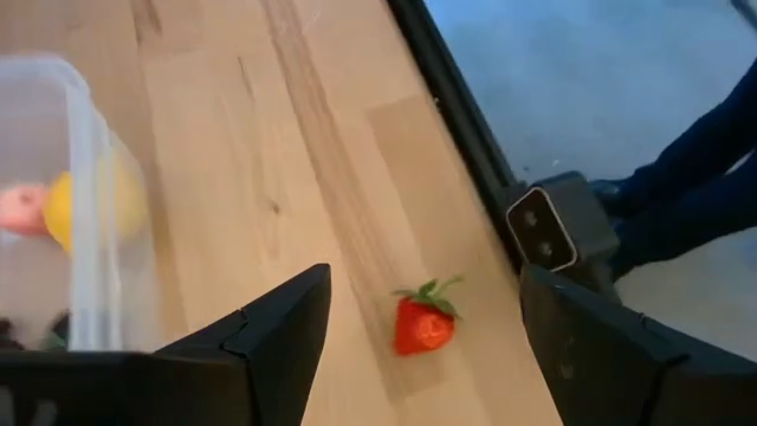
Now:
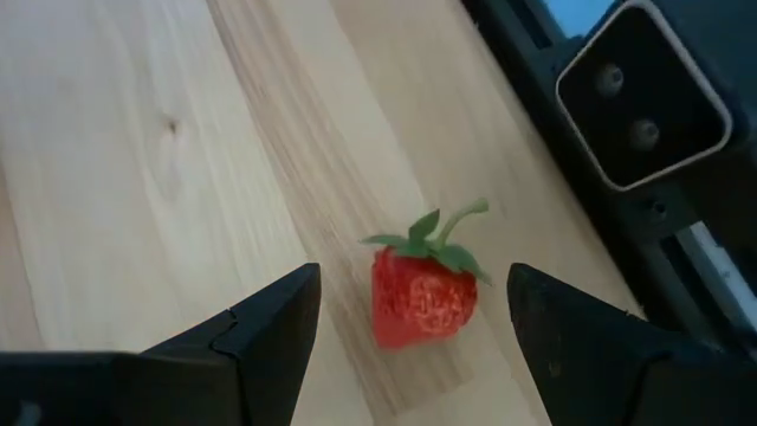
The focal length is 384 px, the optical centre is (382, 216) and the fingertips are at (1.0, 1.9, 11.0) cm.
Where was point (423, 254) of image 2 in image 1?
[427, 302]
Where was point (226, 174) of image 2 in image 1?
[308, 243]
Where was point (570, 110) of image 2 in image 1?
[513, 227]
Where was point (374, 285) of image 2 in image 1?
[397, 318]
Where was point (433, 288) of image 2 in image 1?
[432, 321]
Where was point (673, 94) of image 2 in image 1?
[556, 234]
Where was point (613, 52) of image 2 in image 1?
[532, 207]
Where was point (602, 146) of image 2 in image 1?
[528, 250]
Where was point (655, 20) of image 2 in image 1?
[547, 201]
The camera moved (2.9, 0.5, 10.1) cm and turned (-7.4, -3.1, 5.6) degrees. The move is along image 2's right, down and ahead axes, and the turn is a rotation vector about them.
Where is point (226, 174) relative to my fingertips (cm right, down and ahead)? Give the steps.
Match in image 1: (308, 243)
Lens distortion: small
Without the rotation = (308, 243) rotated by (7.4, 3.1, -5.6) degrees = (330, 199)
Shift in x = 330 - 226 = 104 px
Pixels from centre = 330 - 382 = -52 px
Depth = (focal length × move right - pixels from centre × move ahead) / shift = (384 × 2.9 - (-52) × 10.1) / 104 = (1113.6 - (-525.2)) / 104 = 1638.8 / 104 = 15.8 cm
Right of the camera = (x - centre x) × depth / focal length = (226 - 382) × 15.8 / 384 = -6.4 cm
Down from the camera = (y - centre y) × depth / focal length = (174 - 216) × 15.8 / 384 = -1.7 cm
From the fingertips = (right, down, depth) - fingertips = (-6.4, -1.7, 15.8) - (1.0, 1.9, 11.0) = (-7.4, -3.6, 4.8) cm
Would closing now pinch that exact spot? no
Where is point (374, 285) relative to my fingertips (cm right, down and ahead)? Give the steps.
Match in image 1: (397, 318)
Lens distortion: small
Without the rotation = (397, 318) rotated by (7.4, 3.1, -5.6) degrees = (425, 264)
Shift in x = 425 - 374 = 51 px
Pixels from centre = 425 - 382 = 43 px
Depth = (focal length × move right - pixels from centre × move ahead) / shift = (384 × 2.9 - 43 × 10.1) / 51 = (1113.6 - 434.3) / 51 = 679.3 / 51 = 13.3 cm
Right of the camera = (x - centre x) × depth / focal length = (374 - 382) × 13.3 / 384 = -0.3 cm
Down from the camera = (y - centre y) × depth / focal length = (285 - 216) × 13.3 / 384 = 2.4 cm
From the fingertips = (right, down, depth) - fingertips = (-0.3, 2.4, 13.3) - (1.0, 1.9, 11.0) = (-1.3, 0.5, 2.3) cm
Would closing now pinch that exact spot? no
